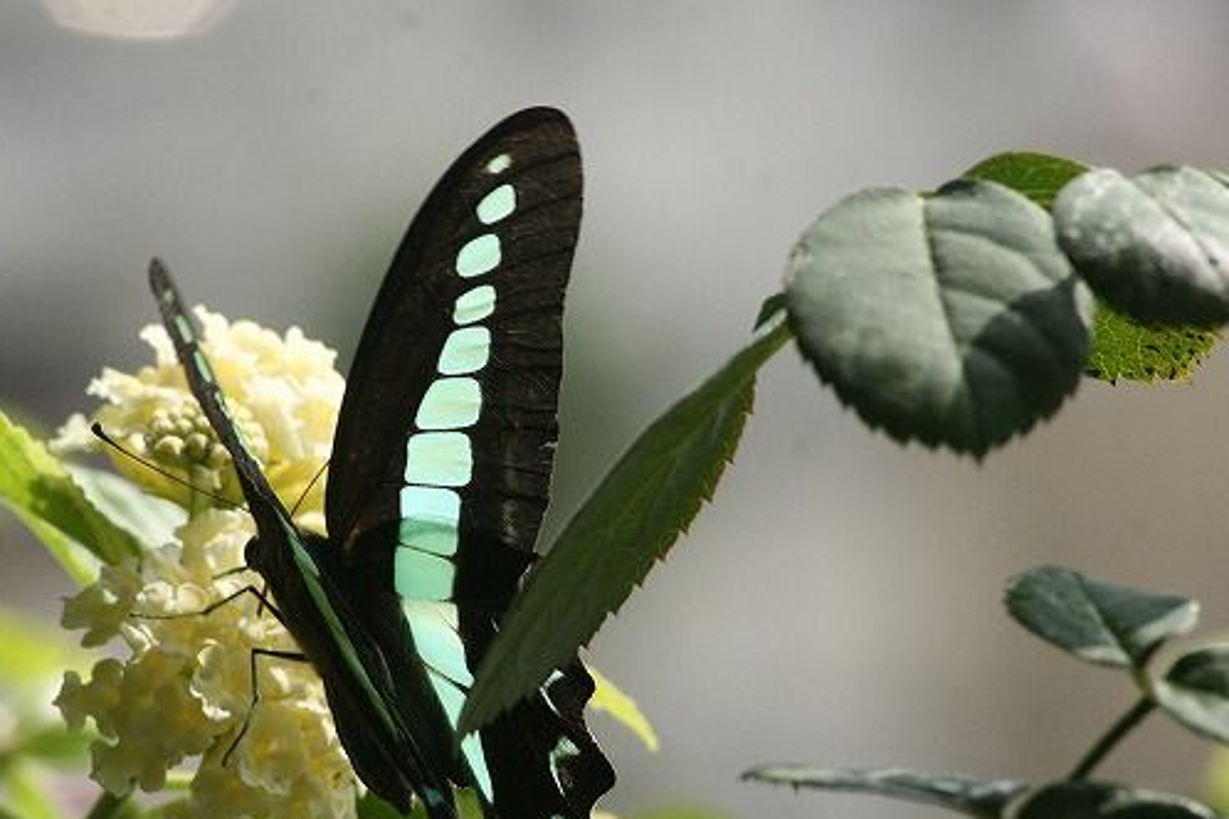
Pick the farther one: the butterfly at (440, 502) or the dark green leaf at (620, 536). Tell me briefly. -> Looks like the butterfly.
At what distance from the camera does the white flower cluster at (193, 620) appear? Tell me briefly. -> It's 0.24 metres away.
